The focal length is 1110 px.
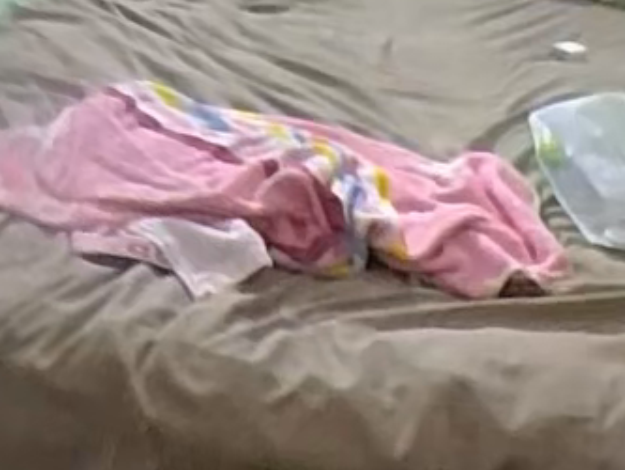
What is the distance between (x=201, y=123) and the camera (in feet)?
3.892

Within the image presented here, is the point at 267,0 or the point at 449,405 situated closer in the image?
the point at 449,405

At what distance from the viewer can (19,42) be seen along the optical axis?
1.499m

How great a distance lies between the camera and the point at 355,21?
169.3cm

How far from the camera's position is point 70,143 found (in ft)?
3.697

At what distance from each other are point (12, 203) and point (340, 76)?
1.748ft

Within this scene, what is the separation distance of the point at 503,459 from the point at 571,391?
7.1 centimetres

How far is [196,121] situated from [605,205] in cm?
43.4

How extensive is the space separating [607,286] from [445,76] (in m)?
0.510

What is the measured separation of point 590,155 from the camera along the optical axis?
44.89 inches

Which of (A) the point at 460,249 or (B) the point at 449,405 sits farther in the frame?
(A) the point at 460,249

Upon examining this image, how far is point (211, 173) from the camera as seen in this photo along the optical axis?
3.404ft

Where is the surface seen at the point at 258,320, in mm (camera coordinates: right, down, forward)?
(-44, 69, 896)

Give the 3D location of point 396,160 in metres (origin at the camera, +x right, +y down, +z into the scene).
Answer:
(0.091, -0.080, 1.199)

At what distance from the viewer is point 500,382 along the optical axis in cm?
80.7

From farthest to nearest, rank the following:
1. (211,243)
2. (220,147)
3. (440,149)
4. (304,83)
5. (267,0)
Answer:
(267,0)
(304,83)
(440,149)
(220,147)
(211,243)

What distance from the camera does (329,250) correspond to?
1.003 meters

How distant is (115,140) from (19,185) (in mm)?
110

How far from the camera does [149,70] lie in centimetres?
142.3

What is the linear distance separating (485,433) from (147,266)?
0.345 m

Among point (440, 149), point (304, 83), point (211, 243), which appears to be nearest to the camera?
point (211, 243)

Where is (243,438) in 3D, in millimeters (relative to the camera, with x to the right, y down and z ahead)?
(-50, 146, 799)

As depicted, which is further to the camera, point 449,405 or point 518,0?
point 518,0
